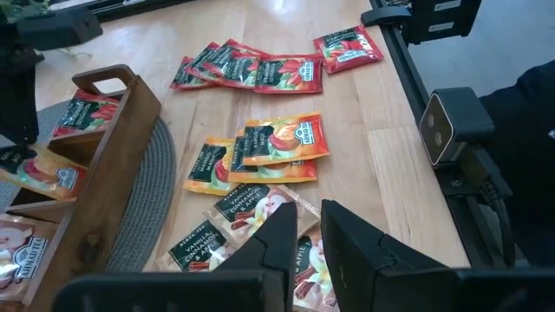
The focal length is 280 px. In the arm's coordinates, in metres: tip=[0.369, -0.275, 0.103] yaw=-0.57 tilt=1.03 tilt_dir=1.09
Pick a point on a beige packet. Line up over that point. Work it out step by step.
Beige packet: at (309, 265)
Spot straight below the gripper: (317, 275)
Offset right in the picture ≈ -0.005 m
Offset up in the picture ≈ 0.006 m
Picture right, in the arm's axes = (cos(yaw), sin(yaw)) = (cos(-0.57), sin(-0.57)) = (0.842, -0.540)
Picture up, in the arm's axes = (-sin(yaw), cos(yaw)) = (0.540, 0.842)
Move = offset right × picture right + offset up × picture up = -0.005 × (0.842, -0.540) + 0.006 × (0.540, 0.842) = (-0.001, 0.008) m
Target = tip + move = (0.369, -0.275) + (-0.001, 0.008) = (0.368, -0.267) m
Distance to move = √((-0.001)² + 0.008²) = 0.008 m
Already lined up (within 0.02 m)? 0.008 < 0.02, so yes
